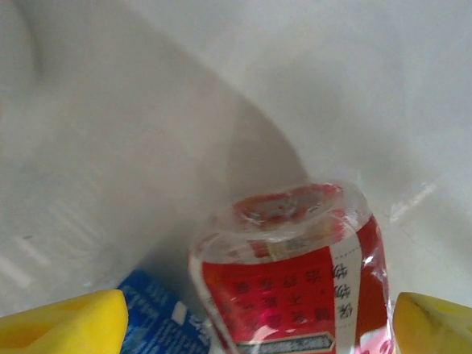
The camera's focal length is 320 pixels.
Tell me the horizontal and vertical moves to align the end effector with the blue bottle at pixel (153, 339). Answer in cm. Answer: The move is 4.1 cm left and 3.1 cm down.
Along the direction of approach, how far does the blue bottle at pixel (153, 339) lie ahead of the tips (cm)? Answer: 1.3 cm or so.
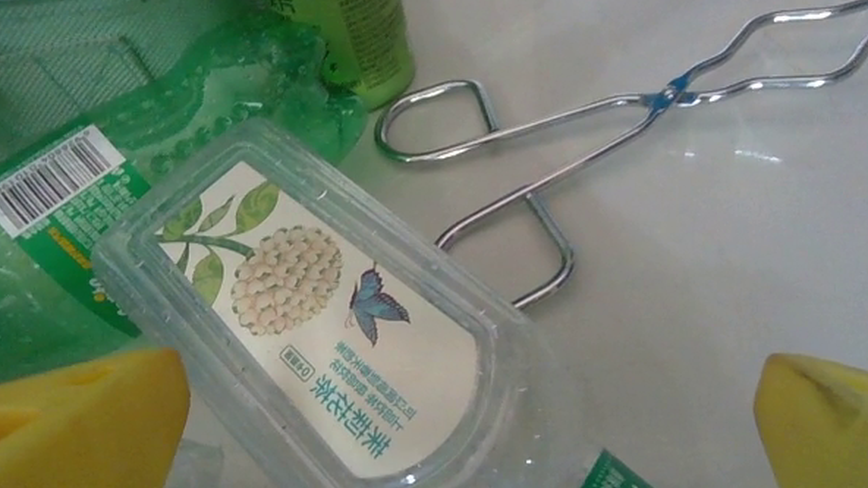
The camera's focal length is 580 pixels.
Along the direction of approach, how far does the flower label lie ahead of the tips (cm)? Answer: 1.8 cm or so.
